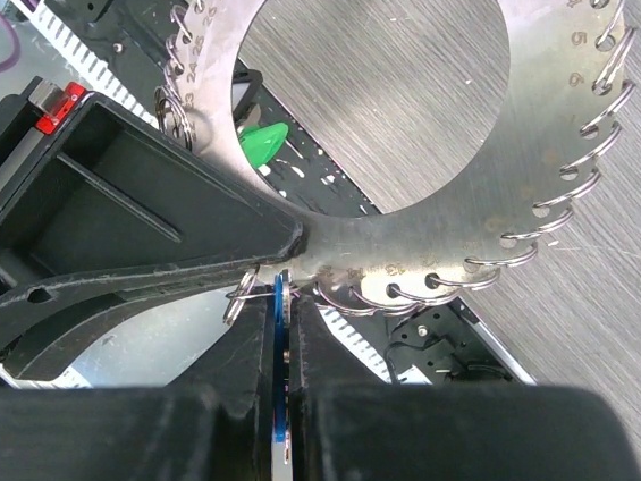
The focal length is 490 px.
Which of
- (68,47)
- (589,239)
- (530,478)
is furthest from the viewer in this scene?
(68,47)

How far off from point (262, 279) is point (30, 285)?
0.069 m

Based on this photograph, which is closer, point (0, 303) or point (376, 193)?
point (0, 303)

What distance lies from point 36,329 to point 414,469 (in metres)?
0.180

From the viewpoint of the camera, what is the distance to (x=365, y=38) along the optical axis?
405 mm

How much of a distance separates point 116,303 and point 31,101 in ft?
0.237

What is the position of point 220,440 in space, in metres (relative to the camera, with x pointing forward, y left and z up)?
(0.040, 0.008, -0.017)

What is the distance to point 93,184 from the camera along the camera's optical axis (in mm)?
152

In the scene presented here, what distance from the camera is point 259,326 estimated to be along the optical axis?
107 mm

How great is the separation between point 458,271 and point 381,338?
388mm

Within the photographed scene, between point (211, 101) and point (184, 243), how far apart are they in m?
0.054

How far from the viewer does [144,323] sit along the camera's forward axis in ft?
1.920

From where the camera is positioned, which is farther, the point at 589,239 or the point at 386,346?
the point at 386,346

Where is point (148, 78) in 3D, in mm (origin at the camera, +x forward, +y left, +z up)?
(454, 163, 153)

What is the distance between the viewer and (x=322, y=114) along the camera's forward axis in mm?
437

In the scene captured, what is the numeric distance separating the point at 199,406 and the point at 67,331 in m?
0.160

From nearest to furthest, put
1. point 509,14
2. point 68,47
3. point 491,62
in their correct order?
point 509,14, point 491,62, point 68,47

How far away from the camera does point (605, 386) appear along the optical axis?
19.01 inches

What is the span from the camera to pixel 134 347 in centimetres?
60.6

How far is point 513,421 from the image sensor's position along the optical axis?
0.111 ft

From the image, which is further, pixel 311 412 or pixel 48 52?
pixel 48 52

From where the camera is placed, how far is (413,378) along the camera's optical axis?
521mm

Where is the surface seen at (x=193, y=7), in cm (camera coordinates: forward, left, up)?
(16.9, 4.5, 8.2)
